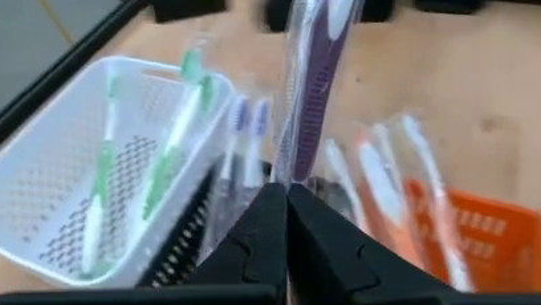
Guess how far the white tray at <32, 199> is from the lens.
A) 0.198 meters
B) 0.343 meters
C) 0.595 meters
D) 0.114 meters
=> B
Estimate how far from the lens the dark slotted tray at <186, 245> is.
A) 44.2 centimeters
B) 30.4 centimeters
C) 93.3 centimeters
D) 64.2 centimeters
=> B
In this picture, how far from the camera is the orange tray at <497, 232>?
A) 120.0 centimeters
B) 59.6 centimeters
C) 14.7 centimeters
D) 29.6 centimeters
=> D
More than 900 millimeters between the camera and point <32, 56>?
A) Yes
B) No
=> A
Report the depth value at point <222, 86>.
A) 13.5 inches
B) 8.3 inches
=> A
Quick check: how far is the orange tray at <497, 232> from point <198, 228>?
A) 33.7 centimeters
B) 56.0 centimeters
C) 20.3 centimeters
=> C
